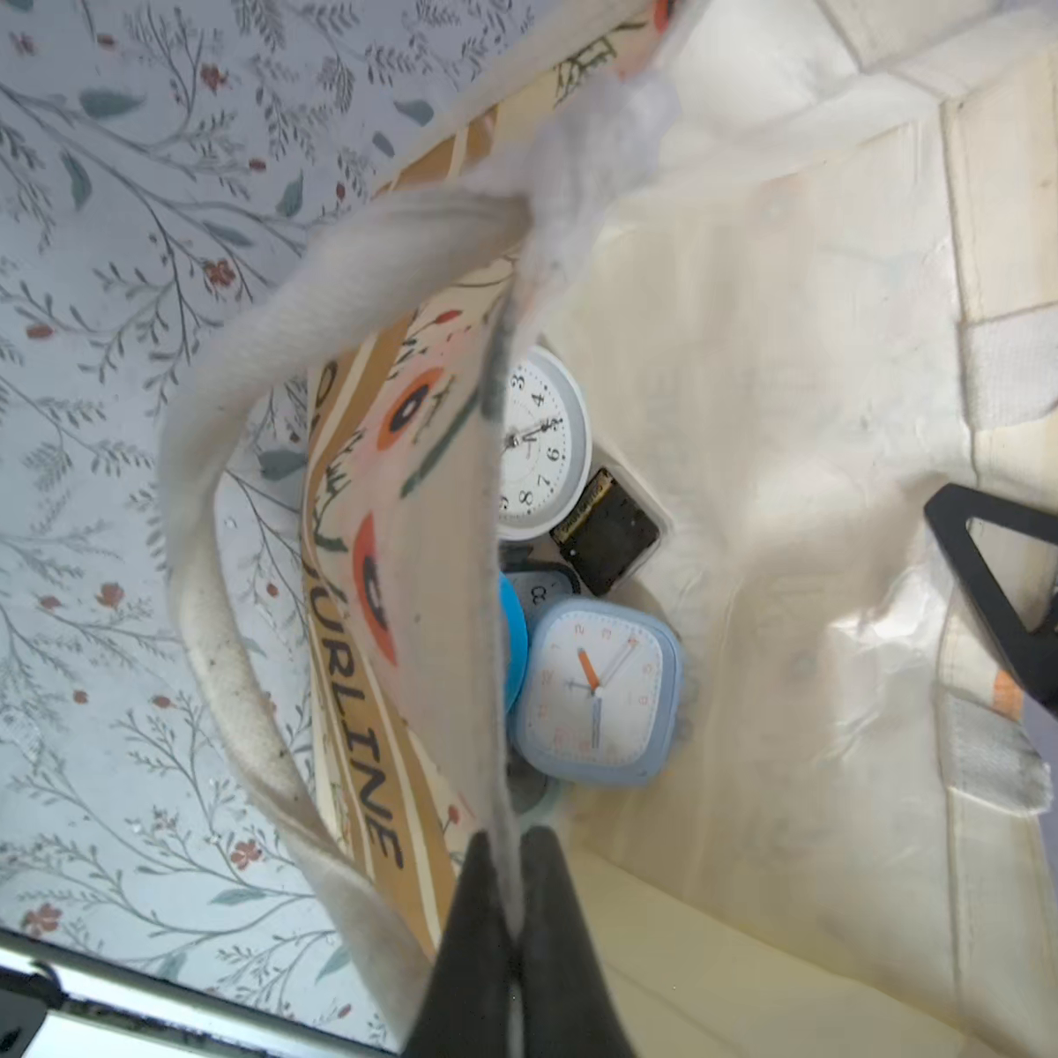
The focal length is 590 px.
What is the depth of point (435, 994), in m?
0.064
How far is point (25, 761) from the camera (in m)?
0.290
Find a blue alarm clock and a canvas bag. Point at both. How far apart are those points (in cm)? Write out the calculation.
Blue alarm clock: at (600, 696), depth ~ 31.6 cm
Canvas bag: at (918, 126), depth ~ 21.0 cm
Gap across the image ~ 24.0 cm
Depth gap = 31.6 - 21.0 = 10.6 cm
Distance = sqrt(gap across the image**2 + depth gap**2) = sqrt(24.0**2 + 10.6**2) = 26.2 cm
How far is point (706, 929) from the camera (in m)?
0.284
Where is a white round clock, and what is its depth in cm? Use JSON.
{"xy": [559, 475], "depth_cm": 34.3}
